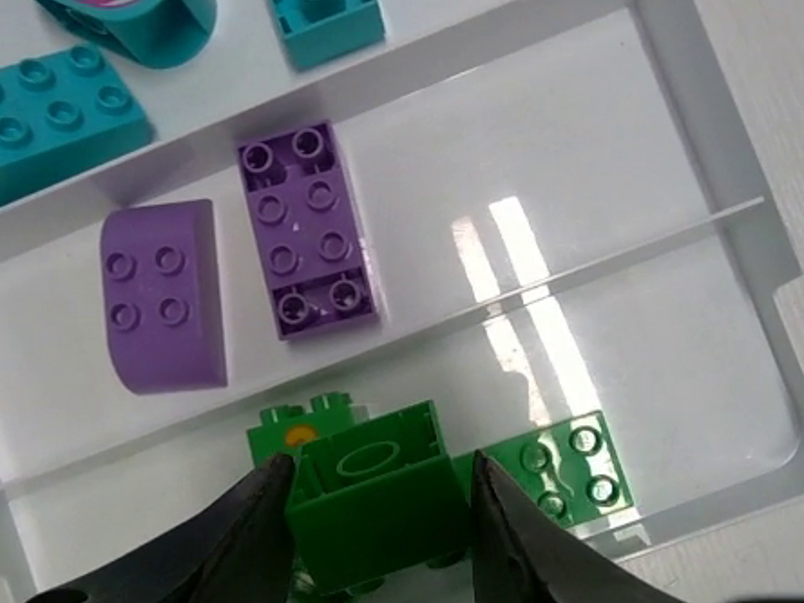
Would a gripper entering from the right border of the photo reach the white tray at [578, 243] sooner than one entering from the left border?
Yes.
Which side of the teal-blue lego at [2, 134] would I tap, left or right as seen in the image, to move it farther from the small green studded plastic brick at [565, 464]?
Right.
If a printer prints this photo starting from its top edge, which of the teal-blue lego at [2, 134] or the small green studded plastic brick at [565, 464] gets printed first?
The teal-blue lego.
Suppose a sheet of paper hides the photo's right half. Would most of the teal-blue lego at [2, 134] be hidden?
No.
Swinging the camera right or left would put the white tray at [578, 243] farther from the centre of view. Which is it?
Left.
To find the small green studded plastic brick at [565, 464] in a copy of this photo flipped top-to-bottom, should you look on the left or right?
Right.
